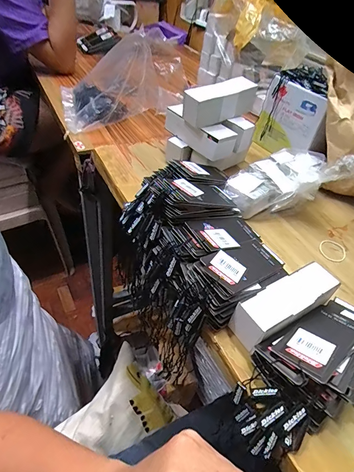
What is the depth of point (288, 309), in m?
0.316
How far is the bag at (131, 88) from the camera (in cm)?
65.0
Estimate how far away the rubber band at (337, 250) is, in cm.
44.7
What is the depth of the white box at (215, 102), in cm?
49.8
